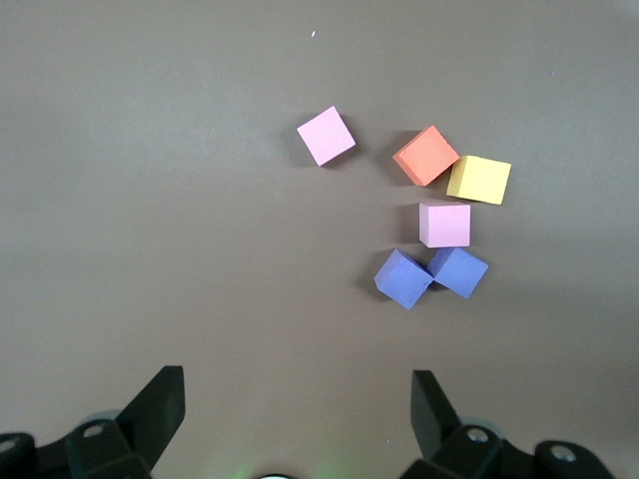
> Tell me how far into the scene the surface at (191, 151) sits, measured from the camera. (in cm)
approx. 60.6 cm
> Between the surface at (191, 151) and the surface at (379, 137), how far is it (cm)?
approx. 29.5 cm
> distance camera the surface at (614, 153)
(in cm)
approx. 59.1 cm
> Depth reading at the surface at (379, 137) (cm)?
approx. 59.6 cm
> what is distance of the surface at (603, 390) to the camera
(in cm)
approx. 65.8 cm
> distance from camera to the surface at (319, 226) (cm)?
approx. 62.2 cm
